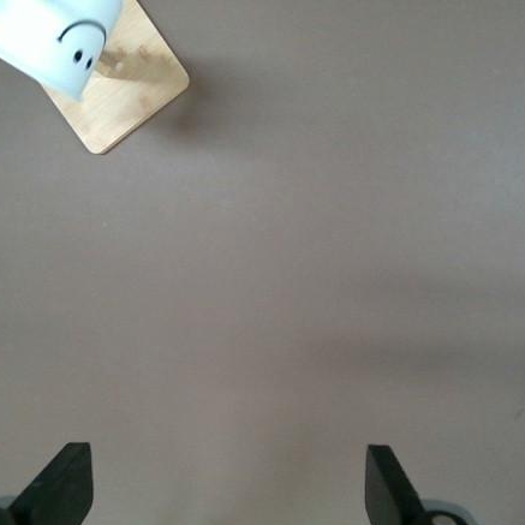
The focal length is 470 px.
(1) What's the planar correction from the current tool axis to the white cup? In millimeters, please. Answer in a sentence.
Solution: Relative to where the gripper currently aims, the white cup lies 134 millimetres left and 224 millimetres up.
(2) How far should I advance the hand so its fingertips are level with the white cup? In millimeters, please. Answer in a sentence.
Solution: Along where the gripper points, the separation between its tips and the white cup is 176 millimetres.
